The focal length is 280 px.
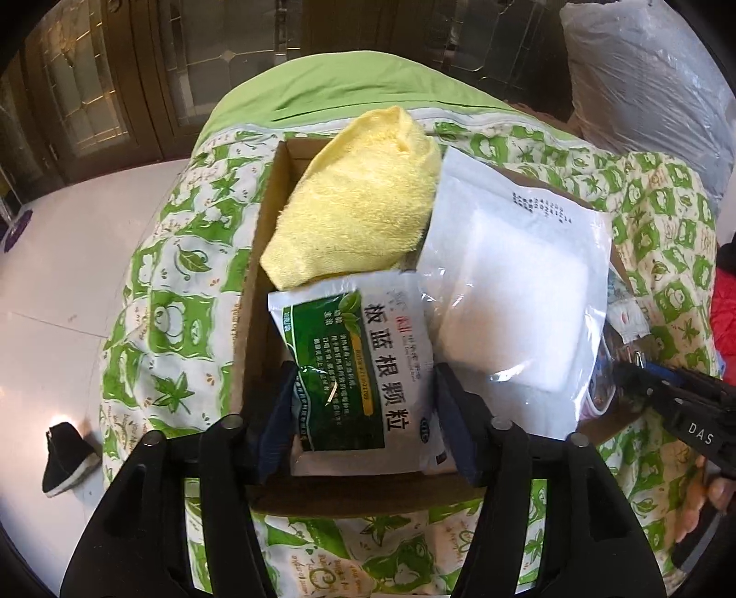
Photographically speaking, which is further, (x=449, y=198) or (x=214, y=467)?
(x=449, y=198)

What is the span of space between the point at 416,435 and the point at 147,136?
4.418 feet

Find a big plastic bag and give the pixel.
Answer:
(644, 92)

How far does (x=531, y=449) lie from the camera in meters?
0.064

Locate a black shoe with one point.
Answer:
(65, 460)

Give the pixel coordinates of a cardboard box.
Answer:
[257,249]

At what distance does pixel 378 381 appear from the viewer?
10.2 centimetres

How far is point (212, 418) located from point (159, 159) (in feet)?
4.231

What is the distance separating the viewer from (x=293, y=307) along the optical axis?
108 mm

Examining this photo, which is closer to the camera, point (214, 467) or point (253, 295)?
point (214, 467)

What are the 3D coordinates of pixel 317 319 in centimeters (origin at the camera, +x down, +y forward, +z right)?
(0.8, 10.6, -1.8)

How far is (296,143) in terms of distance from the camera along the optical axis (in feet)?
0.524

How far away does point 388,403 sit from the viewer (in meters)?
0.101

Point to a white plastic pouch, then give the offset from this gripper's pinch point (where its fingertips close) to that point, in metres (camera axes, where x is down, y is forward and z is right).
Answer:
[515,285], offset (-0.041, -0.010, 0.072)

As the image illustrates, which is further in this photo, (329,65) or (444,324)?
(329,65)

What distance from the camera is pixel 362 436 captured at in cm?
10.1

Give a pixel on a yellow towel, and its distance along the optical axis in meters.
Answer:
(359, 203), 0.118 meters

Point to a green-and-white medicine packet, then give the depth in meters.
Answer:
[364, 368], 0.102 meters

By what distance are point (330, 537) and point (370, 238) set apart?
140mm

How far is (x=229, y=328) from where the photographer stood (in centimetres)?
13.9

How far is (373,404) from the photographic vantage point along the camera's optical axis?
3.97 inches

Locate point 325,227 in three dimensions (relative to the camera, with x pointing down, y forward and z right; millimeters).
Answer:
(-30, 117, -16)
